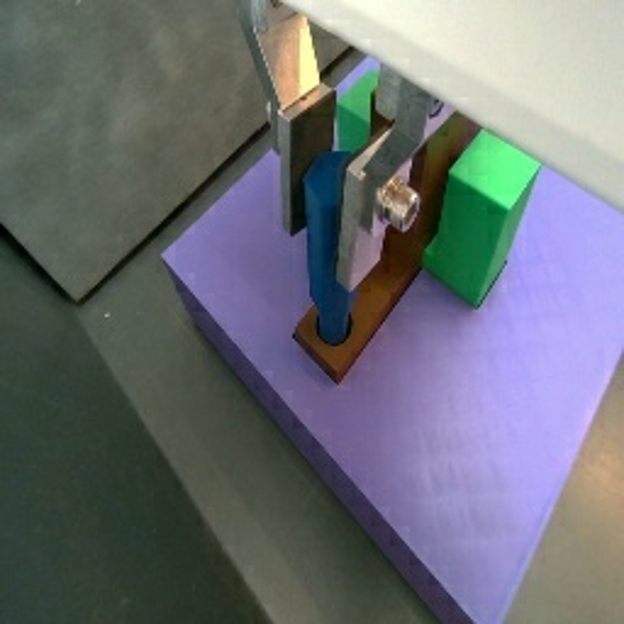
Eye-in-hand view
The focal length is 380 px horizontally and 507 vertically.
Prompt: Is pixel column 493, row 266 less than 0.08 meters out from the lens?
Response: no

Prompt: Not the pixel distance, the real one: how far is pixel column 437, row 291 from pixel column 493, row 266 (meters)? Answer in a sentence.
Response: I'd say 0.032 meters.

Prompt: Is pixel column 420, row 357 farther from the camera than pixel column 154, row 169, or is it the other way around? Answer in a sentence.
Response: The more distant is pixel column 154, row 169.

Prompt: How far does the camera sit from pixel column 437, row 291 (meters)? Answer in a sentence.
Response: Its depth is about 0.213 meters.

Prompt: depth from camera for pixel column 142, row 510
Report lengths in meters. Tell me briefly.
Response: 0.184 meters from the camera.

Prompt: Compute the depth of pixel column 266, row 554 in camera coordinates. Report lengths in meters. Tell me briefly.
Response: Roughly 0.213 meters from the viewpoint.

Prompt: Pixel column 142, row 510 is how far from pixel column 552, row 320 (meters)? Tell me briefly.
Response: Straight line: 0.220 meters.

